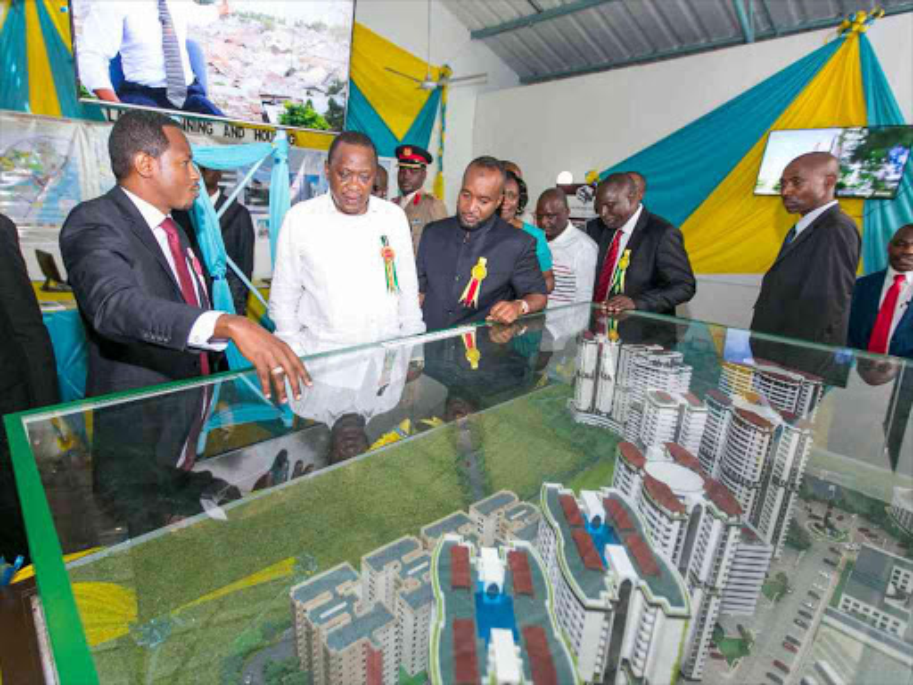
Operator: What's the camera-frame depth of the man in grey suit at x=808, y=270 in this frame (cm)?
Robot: 247.7 cm
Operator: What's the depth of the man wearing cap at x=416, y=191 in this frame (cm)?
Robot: 401.0 cm
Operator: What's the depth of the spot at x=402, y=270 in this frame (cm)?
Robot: 215.6 cm
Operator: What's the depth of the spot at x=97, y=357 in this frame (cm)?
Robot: 169.5 cm
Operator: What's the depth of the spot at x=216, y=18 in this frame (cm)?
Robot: 471.8 cm
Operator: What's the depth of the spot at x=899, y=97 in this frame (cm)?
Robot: 439.4 cm
